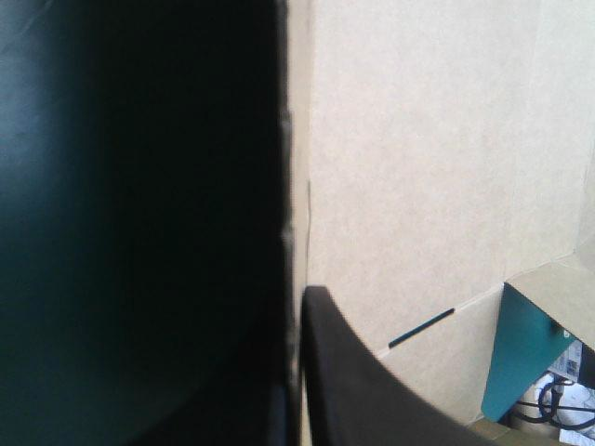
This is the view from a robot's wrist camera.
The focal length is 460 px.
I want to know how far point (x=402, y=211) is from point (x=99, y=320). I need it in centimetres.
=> 12.9
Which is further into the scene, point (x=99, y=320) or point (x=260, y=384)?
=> point (x=99, y=320)
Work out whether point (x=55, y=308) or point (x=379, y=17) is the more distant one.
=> point (x=379, y=17)
